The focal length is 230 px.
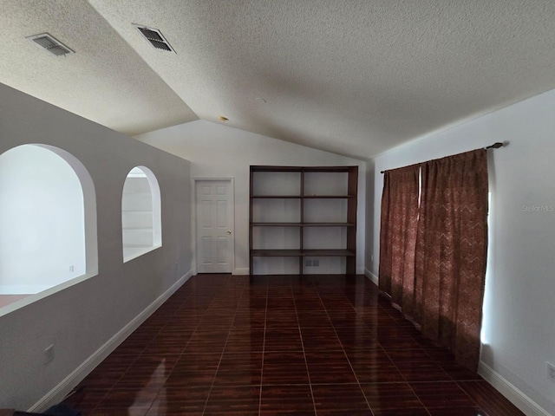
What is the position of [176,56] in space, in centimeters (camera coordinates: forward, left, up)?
(210, 94, 140)

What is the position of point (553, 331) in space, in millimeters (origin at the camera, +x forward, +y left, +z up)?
(1449, -1771, -792)

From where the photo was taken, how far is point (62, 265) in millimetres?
3178

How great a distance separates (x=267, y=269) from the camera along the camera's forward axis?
457 centimetres

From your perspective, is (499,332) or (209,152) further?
(209,152)

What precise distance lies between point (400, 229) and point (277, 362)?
224cm

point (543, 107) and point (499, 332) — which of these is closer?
point (543, 107)

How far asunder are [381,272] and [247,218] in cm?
254

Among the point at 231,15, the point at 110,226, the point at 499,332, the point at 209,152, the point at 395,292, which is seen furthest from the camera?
the point at 209,152

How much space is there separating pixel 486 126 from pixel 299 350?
264 cm

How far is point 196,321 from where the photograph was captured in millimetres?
2799

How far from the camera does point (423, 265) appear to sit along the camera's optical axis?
2508 mm

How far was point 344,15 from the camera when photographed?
115 centimetres

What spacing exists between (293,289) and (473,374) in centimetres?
236

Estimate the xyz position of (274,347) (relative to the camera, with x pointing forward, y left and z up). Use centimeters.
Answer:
(231, 3, -142)

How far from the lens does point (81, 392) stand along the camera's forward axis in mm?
1756

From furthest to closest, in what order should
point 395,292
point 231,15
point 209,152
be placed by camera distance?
1. point 209,152
2. point 395,292
3. point 231,15

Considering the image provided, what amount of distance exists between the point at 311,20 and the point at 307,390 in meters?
2.54

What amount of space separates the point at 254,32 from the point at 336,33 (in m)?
0.53

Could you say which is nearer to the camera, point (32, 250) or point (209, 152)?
point (32, 250)

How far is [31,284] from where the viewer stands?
10.5ft

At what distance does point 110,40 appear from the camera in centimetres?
197

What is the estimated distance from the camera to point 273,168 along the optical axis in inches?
169
